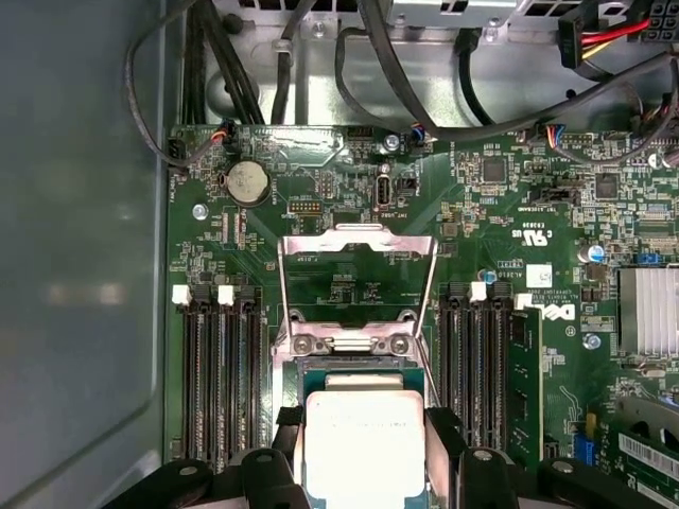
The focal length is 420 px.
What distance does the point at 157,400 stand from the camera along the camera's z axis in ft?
0.650

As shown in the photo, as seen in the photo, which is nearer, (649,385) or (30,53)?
(30,53)

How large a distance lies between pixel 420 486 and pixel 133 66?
0.200 m

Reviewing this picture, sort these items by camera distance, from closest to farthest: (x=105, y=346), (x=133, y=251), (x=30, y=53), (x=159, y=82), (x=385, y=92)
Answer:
(x=30, y=53) → (x=105, y=346) → (x=133, y=251) → (x=159, y=82) → (x=385, y=92)

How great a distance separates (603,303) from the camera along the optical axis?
21.0 cm

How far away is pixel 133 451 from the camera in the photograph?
0.579 feet

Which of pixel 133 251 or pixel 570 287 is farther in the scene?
pixel 570 287

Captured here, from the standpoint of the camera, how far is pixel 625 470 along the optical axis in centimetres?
17.5

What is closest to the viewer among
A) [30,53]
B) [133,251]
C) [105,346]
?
[30,53]

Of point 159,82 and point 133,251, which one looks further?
point 159,82

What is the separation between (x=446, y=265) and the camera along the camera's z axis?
209mm

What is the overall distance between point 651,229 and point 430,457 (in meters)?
0.171

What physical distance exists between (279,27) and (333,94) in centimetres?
4.8

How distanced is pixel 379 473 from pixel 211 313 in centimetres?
10.3

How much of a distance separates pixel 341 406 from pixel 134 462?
10.0 centimetres

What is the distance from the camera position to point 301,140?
20.9 cm

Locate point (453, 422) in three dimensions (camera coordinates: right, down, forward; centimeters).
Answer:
(3.6, 5.1, 13.2)

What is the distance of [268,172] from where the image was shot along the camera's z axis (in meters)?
0.208

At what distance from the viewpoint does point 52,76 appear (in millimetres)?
124

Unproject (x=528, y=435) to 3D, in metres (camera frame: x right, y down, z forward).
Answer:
(0.083, 0.077, 0.182)

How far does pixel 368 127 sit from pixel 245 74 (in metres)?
0.073

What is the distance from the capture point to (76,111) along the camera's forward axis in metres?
0.136

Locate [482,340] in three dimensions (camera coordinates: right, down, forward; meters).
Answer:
(0.070, 0.039, 0.204)
